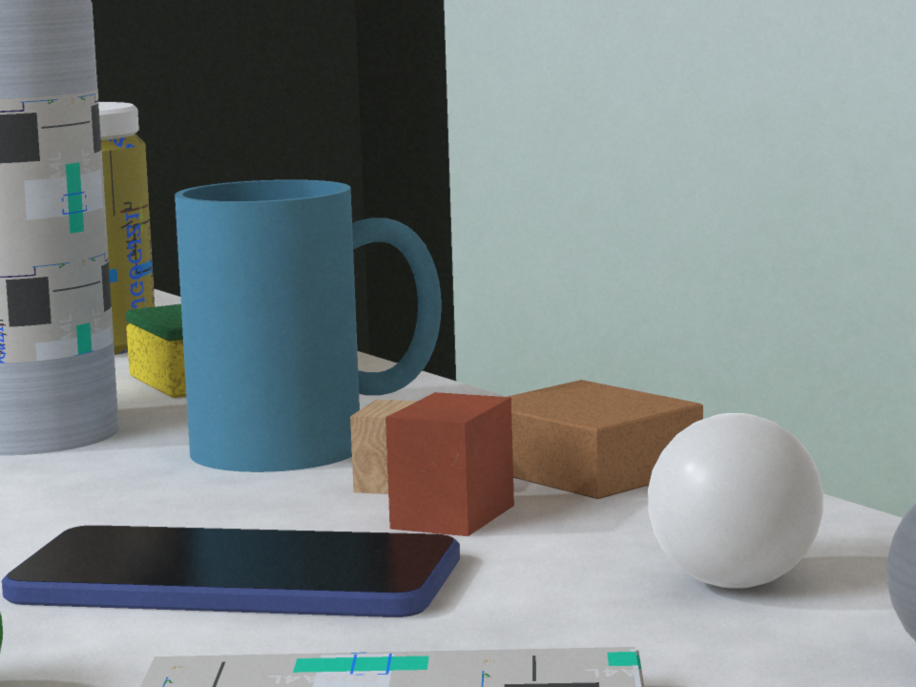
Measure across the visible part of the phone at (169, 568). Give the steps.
Physical span ≈ 14.5 cm
Edge pixels: (18, 565), (448, 576)
Span in the image = sqrt((448 - 18)^2 + (576 - 565)^2) = 430 px
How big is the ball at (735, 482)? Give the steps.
Physical span ≈ 5.6 cm
Edge pixels: (735, 413), (735, 588)
Span in the image = 588 - 413 = 175 px
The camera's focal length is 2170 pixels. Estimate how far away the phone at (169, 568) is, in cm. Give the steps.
Distance from the camera = focal length * physical span / span in the image = 2170 * 14.5 / 430 = 73.2 cm
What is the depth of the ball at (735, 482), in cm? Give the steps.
Distance from the camera = focal length * physical span / span in the image = 2170 * 5.6 / 175 = 69.4 cm
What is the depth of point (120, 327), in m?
1.12
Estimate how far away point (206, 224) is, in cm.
86.2
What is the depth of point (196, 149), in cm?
330.0
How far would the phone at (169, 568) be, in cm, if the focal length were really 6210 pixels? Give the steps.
Distance from the camera = focal length * physical span / span in the image = 6210 * 14.5 / 430 = 209.4 cm
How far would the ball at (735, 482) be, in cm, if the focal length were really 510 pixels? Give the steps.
Distance from the camera = focal length * physical span / span in the image = 510 * 5.6 / 175 = 16.3 cm
